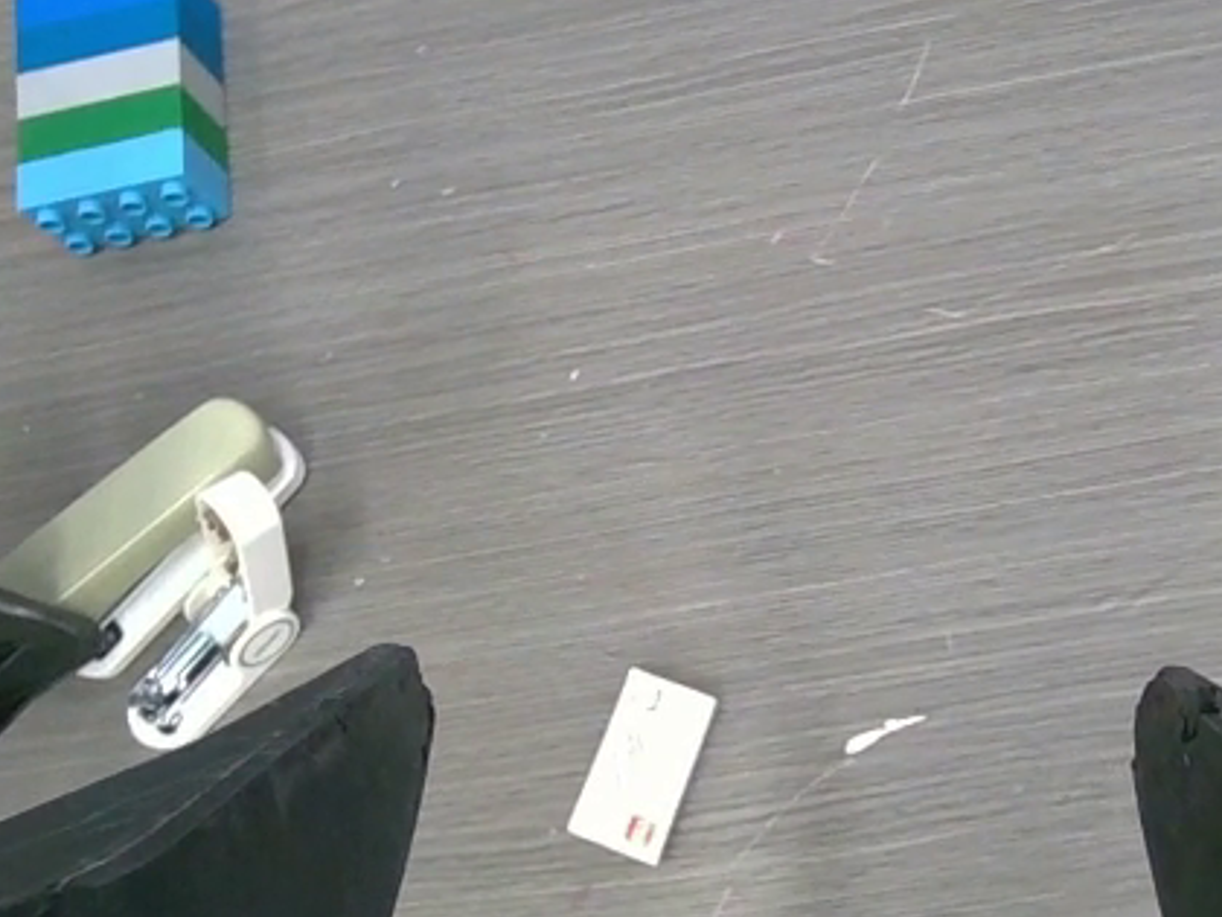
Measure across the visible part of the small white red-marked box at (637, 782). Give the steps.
Physical size ≈ 5.3 cm
Edge pixels: (612, 848), (675, 685)
Size in the image = √((675 − 612)² + (848 − 685)²) = 175 px
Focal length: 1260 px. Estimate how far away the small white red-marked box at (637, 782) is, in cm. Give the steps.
Distance = focal length × physical size / size in the image = 1260 × 5.3 / 175 = 38.2 cm
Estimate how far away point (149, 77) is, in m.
0.45
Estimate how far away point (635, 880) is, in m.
0.40
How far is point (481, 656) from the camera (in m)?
0.42
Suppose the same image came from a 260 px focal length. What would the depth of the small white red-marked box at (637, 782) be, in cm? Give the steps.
Distance = focal length × physical size / size in the image = 260 × 5.3 / 175 = 7.9 cm
